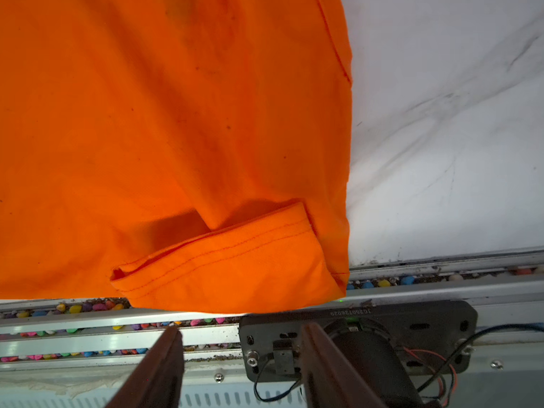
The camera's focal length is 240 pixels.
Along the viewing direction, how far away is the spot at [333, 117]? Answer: The depth is 0.164 m.
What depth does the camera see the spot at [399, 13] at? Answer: The depth is 0.157 m.
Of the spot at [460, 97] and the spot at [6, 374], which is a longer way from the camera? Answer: That would be the spot at [6, 374].
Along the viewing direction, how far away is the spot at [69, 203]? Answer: Close to 0.176 m.
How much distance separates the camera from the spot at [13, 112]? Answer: Somewhere near 0.151 m.
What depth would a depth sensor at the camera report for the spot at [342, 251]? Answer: About 0.196 m from the camera.
